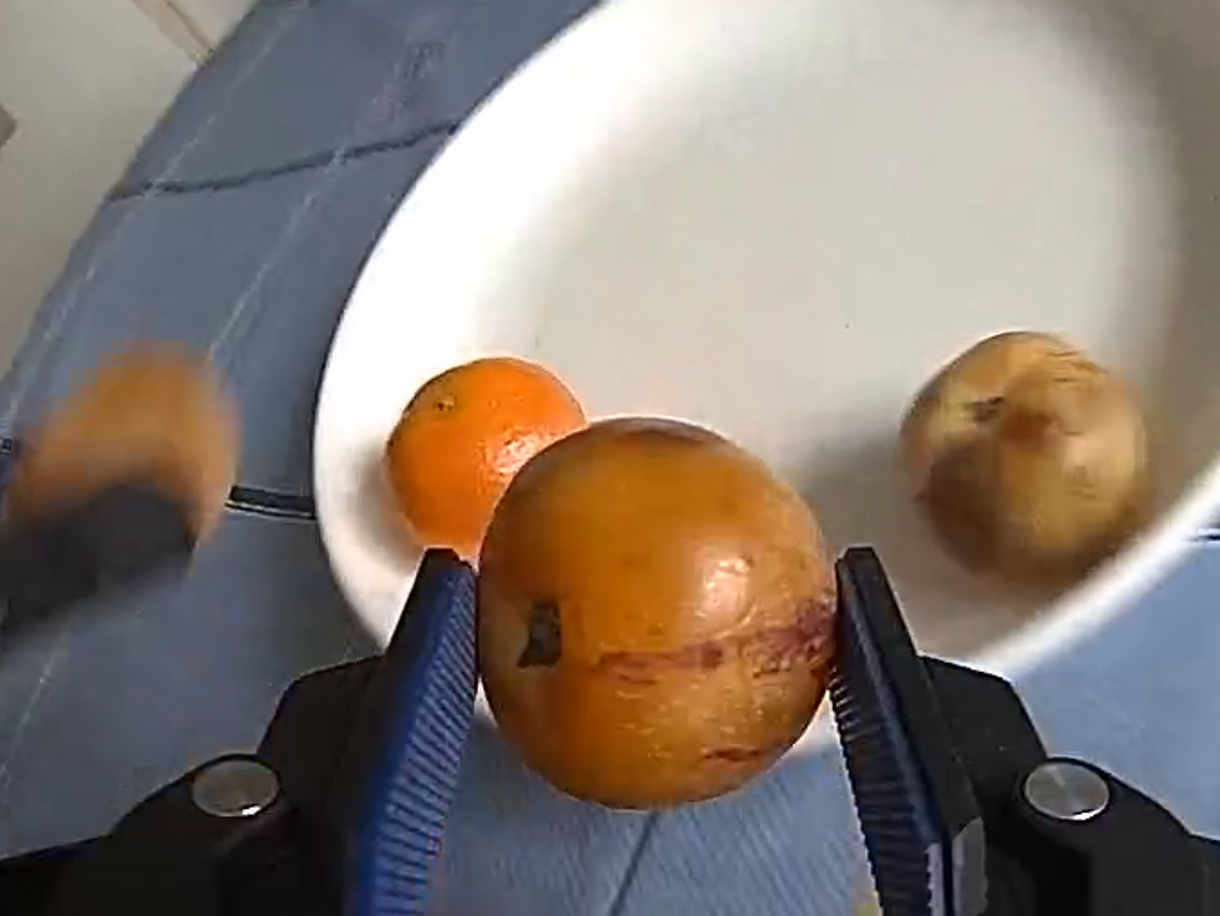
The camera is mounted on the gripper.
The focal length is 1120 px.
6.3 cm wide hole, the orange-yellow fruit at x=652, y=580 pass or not Yes
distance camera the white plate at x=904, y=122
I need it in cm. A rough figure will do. Approximately 29 cm
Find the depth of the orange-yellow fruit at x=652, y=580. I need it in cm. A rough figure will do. Approximately 11 cm
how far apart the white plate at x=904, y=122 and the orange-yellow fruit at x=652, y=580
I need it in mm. Approximately 208 mm
